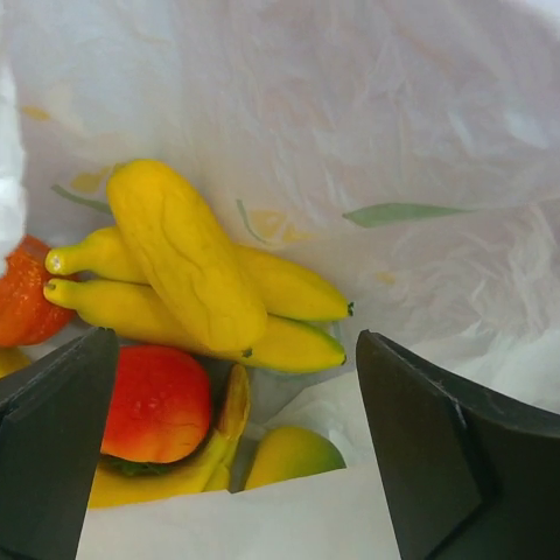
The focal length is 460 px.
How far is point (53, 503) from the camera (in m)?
0.10
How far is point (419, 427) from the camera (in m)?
0.10
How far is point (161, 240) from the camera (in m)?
0.21
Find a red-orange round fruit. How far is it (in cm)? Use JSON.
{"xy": [159, 411], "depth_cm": 23.6}
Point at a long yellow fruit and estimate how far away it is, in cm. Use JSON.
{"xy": [174, 238], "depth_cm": 21.1}
